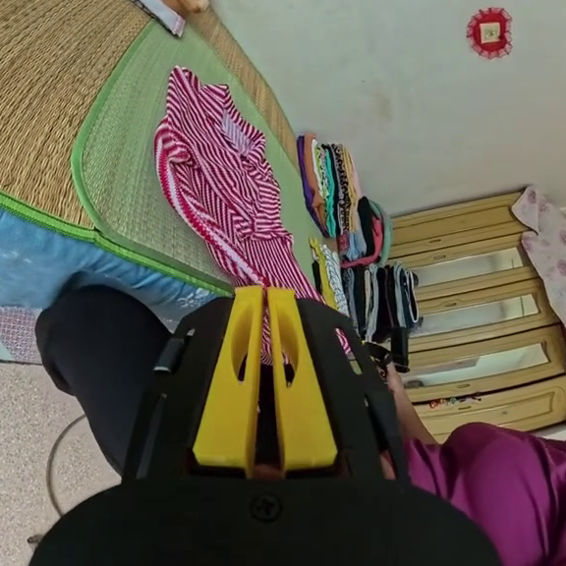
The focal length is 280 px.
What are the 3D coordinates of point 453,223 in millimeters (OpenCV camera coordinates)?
(1794, -638, 2575)

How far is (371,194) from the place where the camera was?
254.8 cm

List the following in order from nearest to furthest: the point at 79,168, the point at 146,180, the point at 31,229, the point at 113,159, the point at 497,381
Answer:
1. the point at 31,229
2. the point at 79,168
3. the point at 113,159
4. the point at 146,180
5. the point at 497,381

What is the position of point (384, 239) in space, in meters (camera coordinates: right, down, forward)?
(0.878, -0.381, 2.289)

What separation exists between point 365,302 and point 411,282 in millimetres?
427

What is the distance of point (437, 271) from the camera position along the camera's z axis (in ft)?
8.552

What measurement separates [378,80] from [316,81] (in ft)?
1.248

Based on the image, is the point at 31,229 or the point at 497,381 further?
the point at 497,381

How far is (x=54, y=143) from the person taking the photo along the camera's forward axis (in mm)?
299

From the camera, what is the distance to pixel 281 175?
4.361 feet

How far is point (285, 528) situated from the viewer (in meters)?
0.041

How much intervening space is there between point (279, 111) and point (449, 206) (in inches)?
84.66

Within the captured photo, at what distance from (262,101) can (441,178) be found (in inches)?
74.39

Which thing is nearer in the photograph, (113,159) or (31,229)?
(31,229)

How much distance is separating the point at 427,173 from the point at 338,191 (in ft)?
4.130

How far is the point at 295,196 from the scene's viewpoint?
148.2 cm

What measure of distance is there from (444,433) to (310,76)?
3015 millimetres

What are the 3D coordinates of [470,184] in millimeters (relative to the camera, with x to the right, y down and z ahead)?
(1893, -1008, 2341)

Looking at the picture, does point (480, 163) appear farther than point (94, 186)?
Yes

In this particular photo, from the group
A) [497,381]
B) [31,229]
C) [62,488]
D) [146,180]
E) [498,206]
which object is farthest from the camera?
[498,206]

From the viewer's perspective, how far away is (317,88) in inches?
56.82

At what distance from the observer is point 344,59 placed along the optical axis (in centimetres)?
124.3

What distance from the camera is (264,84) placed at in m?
1.340
